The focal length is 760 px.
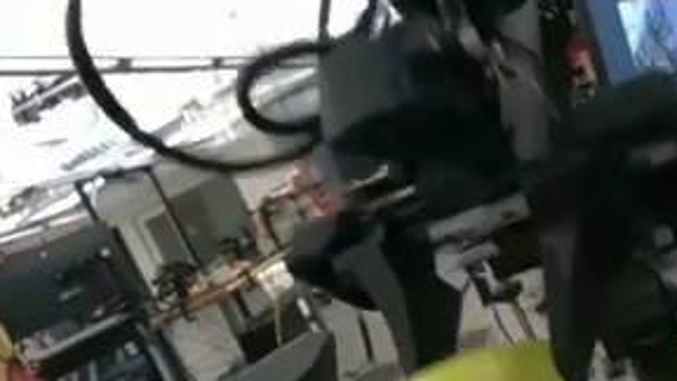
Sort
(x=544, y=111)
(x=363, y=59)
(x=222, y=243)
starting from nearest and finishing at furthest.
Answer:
1. (x=363, y=59)
2. (x=544, y=111)
3. (x=222, y=243)

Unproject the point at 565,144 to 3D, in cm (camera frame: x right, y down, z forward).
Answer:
(7.8, -1.6, 25.5)

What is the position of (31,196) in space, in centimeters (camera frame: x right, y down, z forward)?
(-189.5, 4.8, 519.6)

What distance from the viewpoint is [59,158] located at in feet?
17.345

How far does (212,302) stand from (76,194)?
121.4 cm

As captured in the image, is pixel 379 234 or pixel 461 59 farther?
pixel 379 234

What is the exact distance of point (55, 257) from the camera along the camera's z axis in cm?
413.2

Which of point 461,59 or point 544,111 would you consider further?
point 544,111

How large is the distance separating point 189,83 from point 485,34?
191.46 inches

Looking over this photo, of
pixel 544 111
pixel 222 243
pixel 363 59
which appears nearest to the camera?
pixel 363 59

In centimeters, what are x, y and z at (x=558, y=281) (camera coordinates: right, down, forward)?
(7.5, 3.1, 25.1)

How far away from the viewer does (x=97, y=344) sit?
13.720 ft

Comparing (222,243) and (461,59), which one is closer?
(461,59)

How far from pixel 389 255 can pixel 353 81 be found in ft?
0.246

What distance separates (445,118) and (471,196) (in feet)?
0.124

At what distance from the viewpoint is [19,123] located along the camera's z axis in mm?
5232

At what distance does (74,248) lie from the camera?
164.44 inches

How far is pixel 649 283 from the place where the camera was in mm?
638

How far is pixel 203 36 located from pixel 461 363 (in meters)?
4.845

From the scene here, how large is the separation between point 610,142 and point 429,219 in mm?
88

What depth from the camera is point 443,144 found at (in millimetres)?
296

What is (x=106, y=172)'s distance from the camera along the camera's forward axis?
5.365m

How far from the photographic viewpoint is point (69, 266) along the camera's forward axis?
414.8 centimetres
